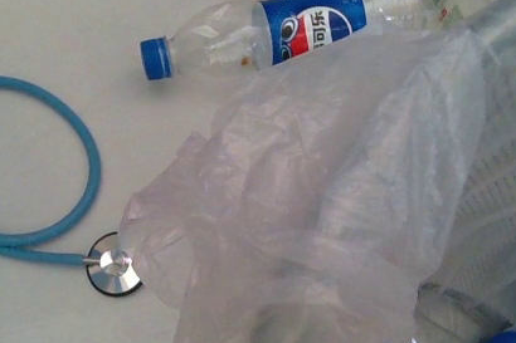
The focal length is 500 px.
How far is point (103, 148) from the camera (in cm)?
38.3
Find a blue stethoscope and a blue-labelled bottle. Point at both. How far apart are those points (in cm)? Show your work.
Blue stethoscope: at (108, 265), depth ≈ 34.8 cm
Blue-labelled bottle: at (234, 37), depth ≈ 36.1 cm
Difference across the image ≈ 18.8 cm
Depth difference = 36.1 - 34.8 = 1.3 cm
Total distance = sqrt(difference across the image^2 + depth difference^2) = sqrt(18.8^2 + 1.3^2) = 18.8 cm
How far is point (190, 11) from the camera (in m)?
0.43
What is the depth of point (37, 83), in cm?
39.9
